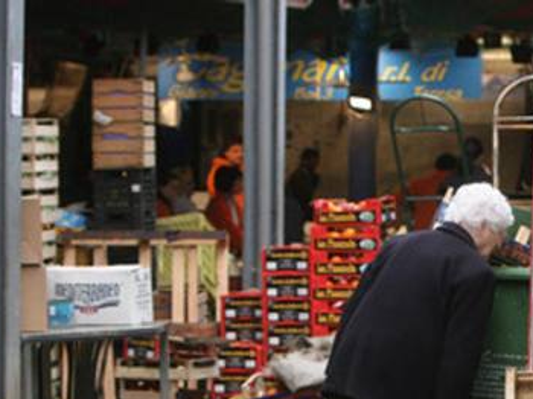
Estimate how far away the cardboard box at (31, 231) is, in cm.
1112.5
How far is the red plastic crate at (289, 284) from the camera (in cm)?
1703.1
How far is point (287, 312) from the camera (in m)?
17.05
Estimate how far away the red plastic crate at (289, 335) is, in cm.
1696.9
